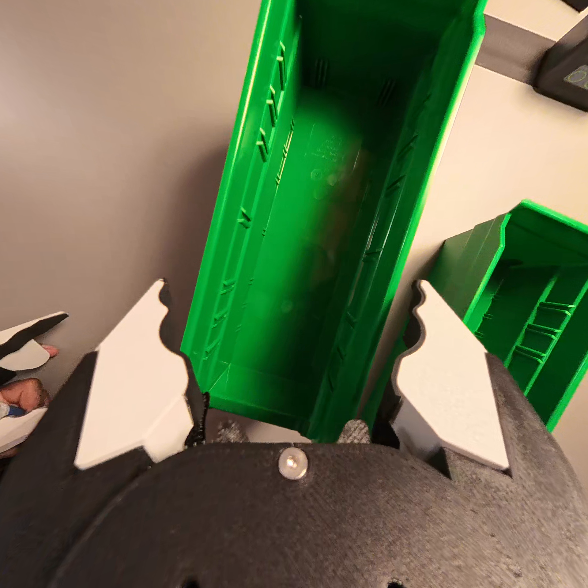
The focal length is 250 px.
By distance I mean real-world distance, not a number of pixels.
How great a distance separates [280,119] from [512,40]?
0.29 meters

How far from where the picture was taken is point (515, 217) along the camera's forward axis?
193 mm

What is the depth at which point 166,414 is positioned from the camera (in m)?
0.06

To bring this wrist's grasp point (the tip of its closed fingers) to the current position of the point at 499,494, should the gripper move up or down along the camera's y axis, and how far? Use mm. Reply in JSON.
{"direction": "down", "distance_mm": 56}

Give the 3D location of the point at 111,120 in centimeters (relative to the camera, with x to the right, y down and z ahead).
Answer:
(-20.0, -19.0, 27.1)

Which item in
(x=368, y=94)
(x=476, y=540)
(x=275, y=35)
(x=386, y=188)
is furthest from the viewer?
(x=368, y=94)

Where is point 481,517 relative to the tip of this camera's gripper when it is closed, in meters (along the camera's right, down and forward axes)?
(0.035, 0.055, -0.109)

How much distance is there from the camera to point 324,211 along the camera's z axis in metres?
0.21

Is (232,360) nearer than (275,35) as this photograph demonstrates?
No

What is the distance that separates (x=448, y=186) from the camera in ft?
0.90

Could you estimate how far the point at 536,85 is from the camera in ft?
0.85

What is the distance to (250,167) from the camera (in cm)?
14.9

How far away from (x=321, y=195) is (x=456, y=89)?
110 mm

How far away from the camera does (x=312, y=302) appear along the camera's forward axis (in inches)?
8.84

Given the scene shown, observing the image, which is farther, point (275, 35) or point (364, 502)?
point (275, 35)

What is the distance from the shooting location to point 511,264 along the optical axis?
0.895 ft

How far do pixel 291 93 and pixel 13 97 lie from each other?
0.32 m

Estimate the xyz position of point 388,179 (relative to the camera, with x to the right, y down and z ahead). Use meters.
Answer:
(0.067, -0.081, 0.176)

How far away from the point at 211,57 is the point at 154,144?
11.0cm

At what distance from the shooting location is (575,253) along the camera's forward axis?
20.6cm

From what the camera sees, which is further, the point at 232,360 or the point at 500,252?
the point at 232,360

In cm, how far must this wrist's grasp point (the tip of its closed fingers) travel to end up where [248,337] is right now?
10.5

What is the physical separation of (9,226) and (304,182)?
34.4 cm

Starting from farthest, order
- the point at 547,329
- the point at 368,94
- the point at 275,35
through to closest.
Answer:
the point at 547,329 → the point at 368,94 → the point at 275,35

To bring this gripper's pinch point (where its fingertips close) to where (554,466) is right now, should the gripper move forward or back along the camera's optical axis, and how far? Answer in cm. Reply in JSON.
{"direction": "back", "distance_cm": 9.8}

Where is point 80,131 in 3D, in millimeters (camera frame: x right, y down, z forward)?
(-236, -179, 273)

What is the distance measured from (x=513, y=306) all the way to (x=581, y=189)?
0.511 feet
